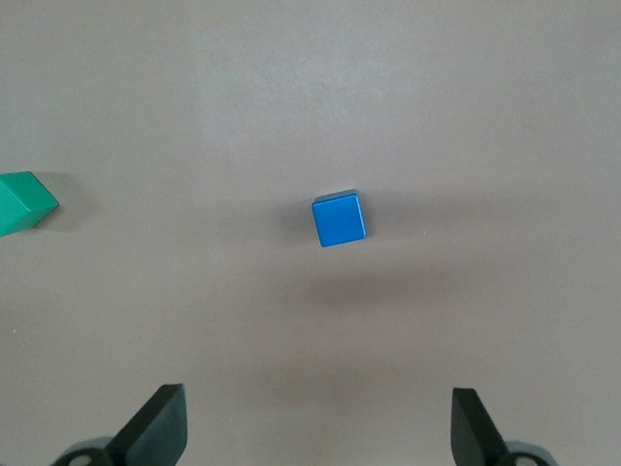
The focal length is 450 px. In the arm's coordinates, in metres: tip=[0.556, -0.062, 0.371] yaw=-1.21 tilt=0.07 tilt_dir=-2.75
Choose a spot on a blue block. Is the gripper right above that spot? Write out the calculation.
Blue block: pixel (338, 213)
Spot straight below the gripper: (338, 233)
Error right in the image ~ 0.000 m
Error up in the image ~ 0.022 m
Image right, in the arm's axes = (cos(yaw), sin(yaw)) = (cos(-1.21), sin(-1.21)) = (0.353, -0.936)
Image up, in the arm's axes = (-sin(yaw), cos(yaw)) = (0.936, 0.353)
Move = error right * image right + error up * image up = 0.000 * (0.353, -0.936) + 0.022 * (0.936, 0.353) = (0.021, 0.008) m
Goal = tip + move = (0.556, -0.062) + (0.021, 0.008) = (0.577, -0.054) m
Distance to move = sqrt(0.021**2 + 0.008**2) = 0.022 m
Lined up (within 0.02 m)? 0.022 >= 0.02, so no
